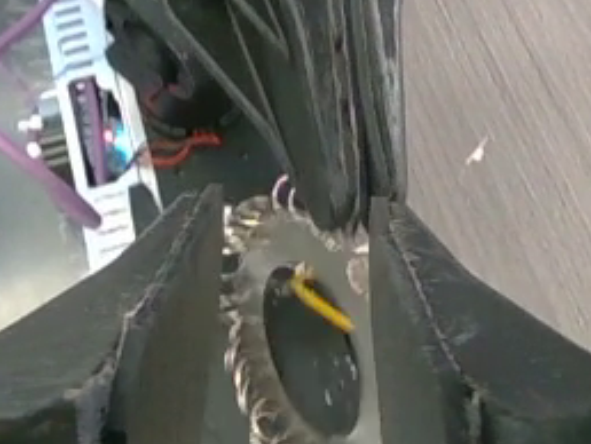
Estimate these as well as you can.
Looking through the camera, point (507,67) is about 58 cm away.
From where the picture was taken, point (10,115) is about 57 cm away.
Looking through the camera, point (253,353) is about 50 cm away.
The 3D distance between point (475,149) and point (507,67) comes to 7 cm.
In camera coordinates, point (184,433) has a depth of 12 cm.
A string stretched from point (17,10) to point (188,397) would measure 53 cm.
